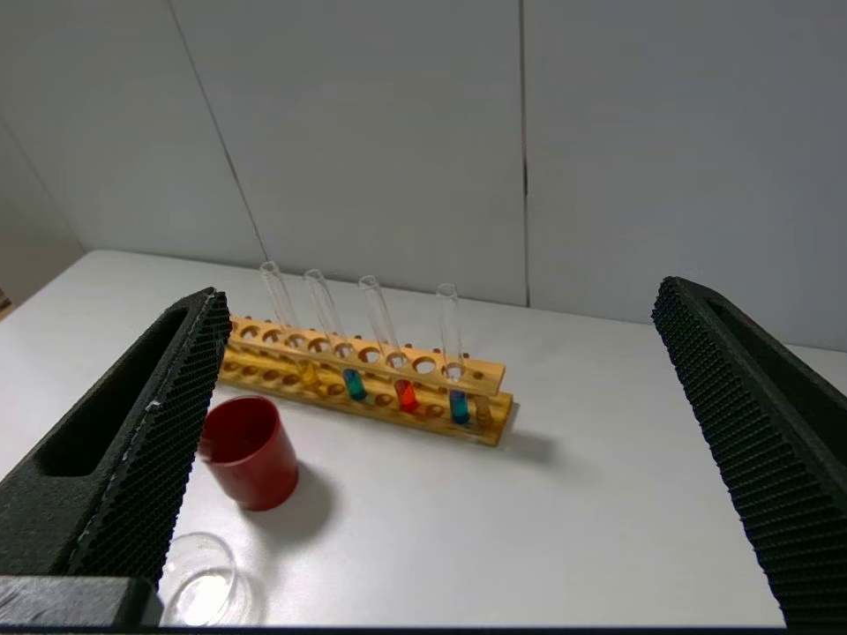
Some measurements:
With x counting up from the image's left edge, would assigning the red cup at (250,474)'s x to the tube at (395,360) by mistake give an x that is too large or too small? Answer: Too small
From the camera's view, would pushing the tube at (395,360) on its right side make it slide toward the red cup at (250,474)? Answer: Yes
